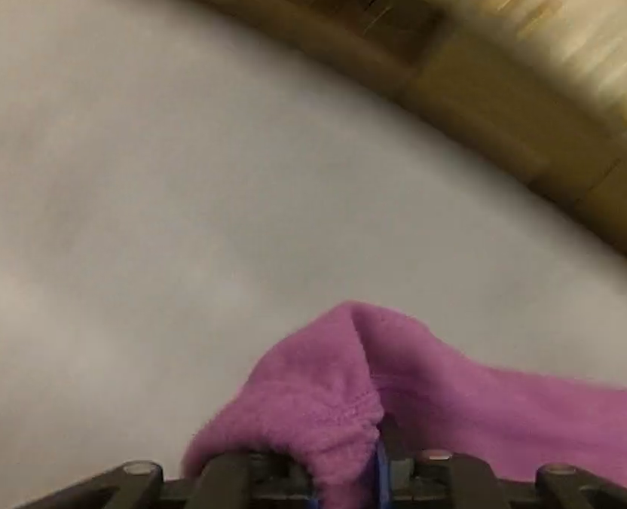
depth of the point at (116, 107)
Roughly 0.357 m.
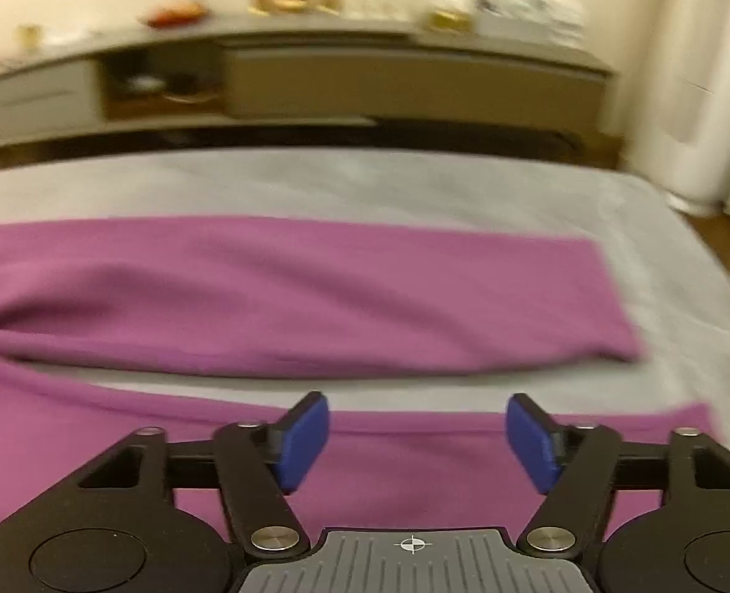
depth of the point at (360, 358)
Roughly 0.258 m.
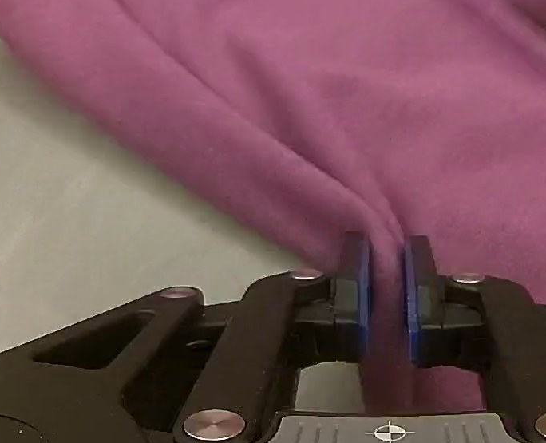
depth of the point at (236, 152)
Roughly 0.167 m.
